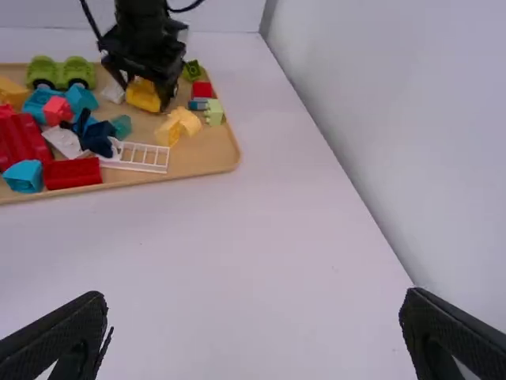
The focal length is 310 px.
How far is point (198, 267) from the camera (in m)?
0.384
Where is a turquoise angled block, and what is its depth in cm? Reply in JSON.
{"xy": [24, 176], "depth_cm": 36.1}
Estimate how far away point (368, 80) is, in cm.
49.6
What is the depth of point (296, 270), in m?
0.413
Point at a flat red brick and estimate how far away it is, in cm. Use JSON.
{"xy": [73, 173], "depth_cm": 38.9}
